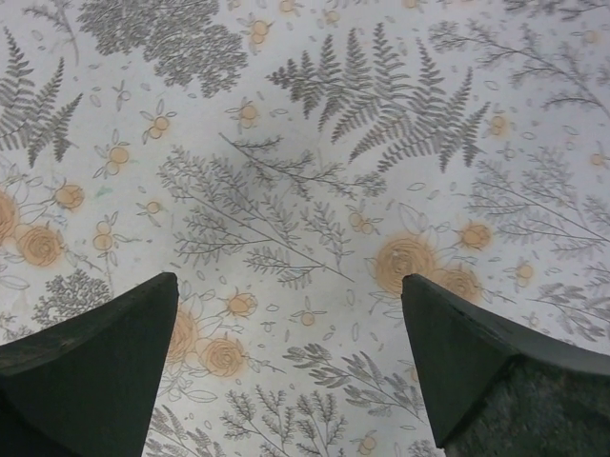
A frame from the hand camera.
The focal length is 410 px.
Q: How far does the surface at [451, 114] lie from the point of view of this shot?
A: 30.0 centimeters
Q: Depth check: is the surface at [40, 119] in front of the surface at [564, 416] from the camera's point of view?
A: no
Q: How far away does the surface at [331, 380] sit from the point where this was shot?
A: 29.1 centimeters
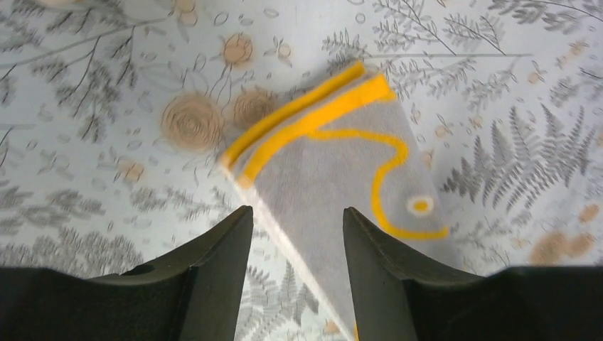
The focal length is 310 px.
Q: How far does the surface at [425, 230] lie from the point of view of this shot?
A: 25.1 centimeters
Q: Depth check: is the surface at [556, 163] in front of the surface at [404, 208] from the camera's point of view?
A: no
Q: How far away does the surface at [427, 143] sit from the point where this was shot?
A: 24.5 centimeters
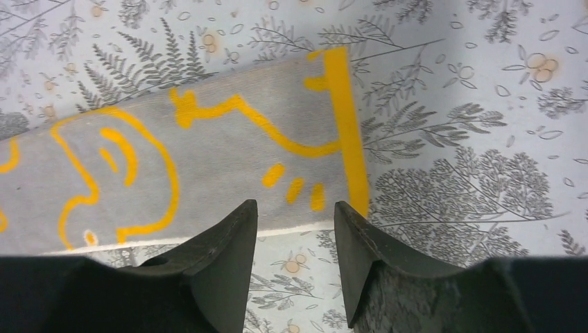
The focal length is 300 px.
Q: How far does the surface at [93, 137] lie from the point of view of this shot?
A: 26.0 centimeters
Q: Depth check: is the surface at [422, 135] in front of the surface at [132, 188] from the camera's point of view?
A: yes
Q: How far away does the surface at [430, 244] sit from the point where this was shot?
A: 21.4 centimeters
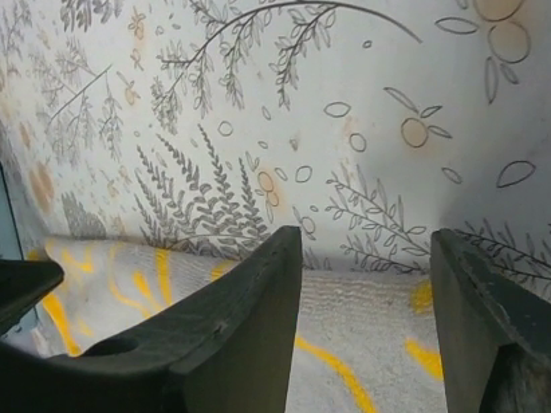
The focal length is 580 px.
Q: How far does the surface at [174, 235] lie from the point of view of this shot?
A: 30.2 centimeters
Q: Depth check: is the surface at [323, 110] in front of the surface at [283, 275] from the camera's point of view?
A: no
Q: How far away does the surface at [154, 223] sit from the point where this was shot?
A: 31.9 centimeters
